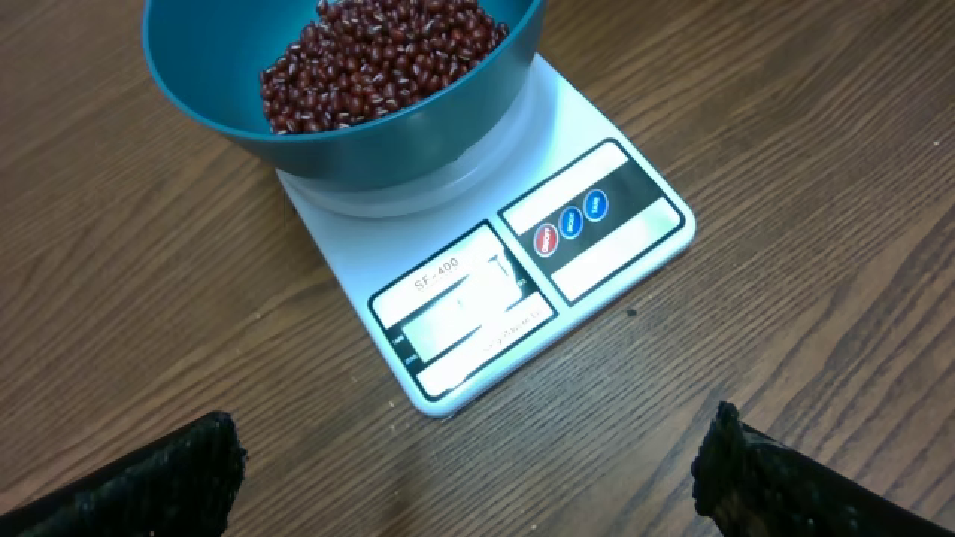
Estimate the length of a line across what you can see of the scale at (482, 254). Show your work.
True span ~ 15.2 cm
Edges: (351, 301), (621, 134)
Apparent span = sqrt((621 - 351)**2 + (301 - 134)**2) = 317 px
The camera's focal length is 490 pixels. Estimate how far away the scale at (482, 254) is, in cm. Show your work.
Depth = focal length * true span / apparent span = 490 * 15.2 / 317 = 23.5 cm
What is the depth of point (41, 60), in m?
0.361
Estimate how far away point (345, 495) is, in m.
0.212
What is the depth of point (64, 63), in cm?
35.5
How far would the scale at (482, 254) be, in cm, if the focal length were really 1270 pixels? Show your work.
Depth = focal length * true span / apparent span = 1270 * 15.2 / 317 = 60.9 cm
